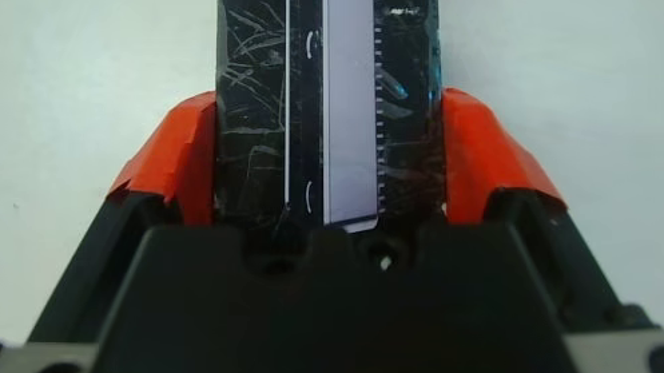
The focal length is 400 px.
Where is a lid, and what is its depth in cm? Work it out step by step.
Position in the image: (326, 42)
Edges: (218, 32), (437, 32)
Size in the image = 437 - 218 = 219 px
Real size ~ 6.0 cm
Distance from the camera = focal length * real size / size in the image = 400 * 6.0 / 219 = 11.0 cm
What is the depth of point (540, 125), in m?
0.158
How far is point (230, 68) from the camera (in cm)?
10.8
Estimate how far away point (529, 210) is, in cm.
7.6
